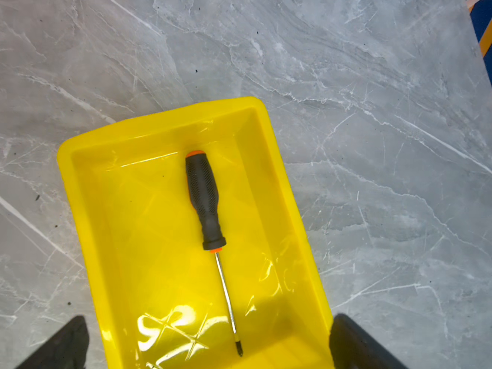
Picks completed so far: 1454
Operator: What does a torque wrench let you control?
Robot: It lets you control how tightly a nut or bolt is turned.
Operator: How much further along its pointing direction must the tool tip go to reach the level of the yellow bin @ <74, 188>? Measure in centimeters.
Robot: 10.8 centimetres
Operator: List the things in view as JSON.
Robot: ["screwdriver", "yellow bin", "grey marbled surface", "dark gripper fingers", "blue and orange item at the edge"]
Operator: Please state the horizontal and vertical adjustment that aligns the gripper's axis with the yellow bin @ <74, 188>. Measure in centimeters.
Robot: left 10.7 centimetres; up 0.2 centimetres
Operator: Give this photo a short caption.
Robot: Screwdriver in a yellow bin
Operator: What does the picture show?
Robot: A screwdriver with a dark handle lies in a yellow bin on a grey marbled surface, with dark gripper fingers at the bottom edge.
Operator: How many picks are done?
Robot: 1454 picks
